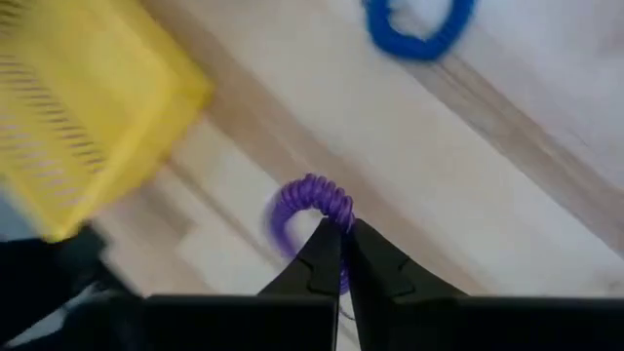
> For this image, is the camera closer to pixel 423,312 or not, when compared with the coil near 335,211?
Yes.
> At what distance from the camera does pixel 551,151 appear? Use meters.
0.144m from the camera.
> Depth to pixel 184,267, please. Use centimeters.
The depth is 21.9cm.
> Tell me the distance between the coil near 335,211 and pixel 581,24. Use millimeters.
Just about 132mm.
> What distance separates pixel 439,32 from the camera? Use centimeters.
Approximately 14.6cm.
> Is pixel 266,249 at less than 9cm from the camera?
No.
